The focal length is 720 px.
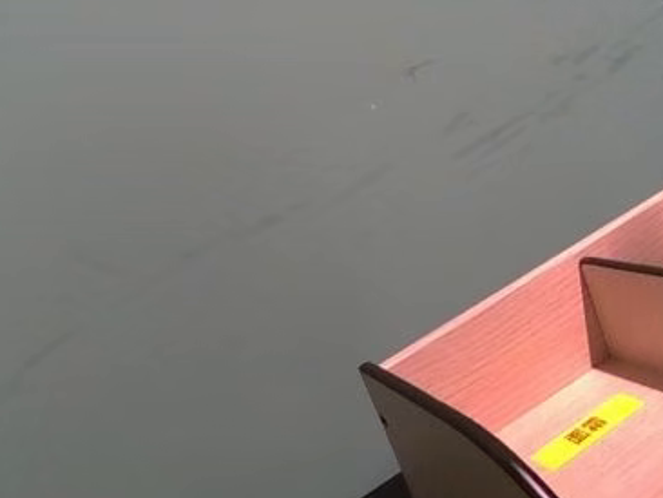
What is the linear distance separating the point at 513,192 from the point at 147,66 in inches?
8.93

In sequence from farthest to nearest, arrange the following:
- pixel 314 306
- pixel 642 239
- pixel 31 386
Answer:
pixel 314 306, pixel 31 386, pixel 642 239

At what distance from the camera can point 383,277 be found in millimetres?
419

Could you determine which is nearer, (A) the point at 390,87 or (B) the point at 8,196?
(B) the point at 8,196

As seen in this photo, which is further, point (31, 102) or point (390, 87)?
point (390, 87)

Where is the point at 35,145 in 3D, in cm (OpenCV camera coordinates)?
(-14.3, -5.0, 33.6)

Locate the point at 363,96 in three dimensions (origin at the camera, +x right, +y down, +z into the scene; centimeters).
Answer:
(1.7, -8.3, 38.7)

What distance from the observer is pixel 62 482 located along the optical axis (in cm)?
38.6

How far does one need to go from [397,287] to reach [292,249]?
7.0 cm

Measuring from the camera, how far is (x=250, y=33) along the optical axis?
0.357m

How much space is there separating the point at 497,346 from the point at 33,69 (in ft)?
0.809

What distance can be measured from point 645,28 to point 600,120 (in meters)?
0.062

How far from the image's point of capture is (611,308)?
12.44 inches

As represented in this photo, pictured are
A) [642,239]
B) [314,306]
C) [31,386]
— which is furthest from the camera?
[314,306]

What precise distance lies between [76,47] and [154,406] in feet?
0.635

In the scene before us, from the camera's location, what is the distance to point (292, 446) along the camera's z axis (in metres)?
0.428

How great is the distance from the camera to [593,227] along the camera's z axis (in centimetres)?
46.2

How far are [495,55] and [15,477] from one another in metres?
0.351

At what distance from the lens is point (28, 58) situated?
1.065ft

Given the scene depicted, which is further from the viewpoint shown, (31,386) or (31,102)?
(31,386)

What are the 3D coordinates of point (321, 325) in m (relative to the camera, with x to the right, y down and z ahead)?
(-0.006, 0.043, 0.414)

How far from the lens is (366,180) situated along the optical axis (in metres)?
0.400

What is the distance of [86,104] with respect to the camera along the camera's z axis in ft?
1.111
